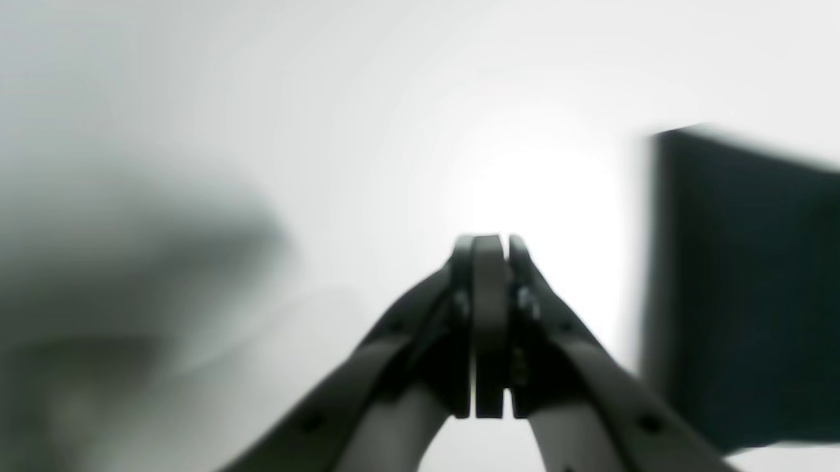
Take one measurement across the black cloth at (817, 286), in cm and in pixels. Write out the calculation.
True span: about 17.4 cm
Edges: (809, 441), (824, 169)
Apparent span = sqrt((824 - 809)^2 + (441 - 169)^2) = 272 px
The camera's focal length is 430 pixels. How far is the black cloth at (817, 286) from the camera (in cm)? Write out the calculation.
Distance = focal length * true span / apparent span = 430 * 17.4 / 272 = 27.5 cm
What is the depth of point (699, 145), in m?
0.24
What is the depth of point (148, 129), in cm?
17.2
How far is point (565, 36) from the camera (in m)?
0.22
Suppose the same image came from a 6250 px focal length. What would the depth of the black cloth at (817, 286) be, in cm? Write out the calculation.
Distance = focal length * true span / apparent span = 6250 * 17.4 / 272 = 399.8 cm
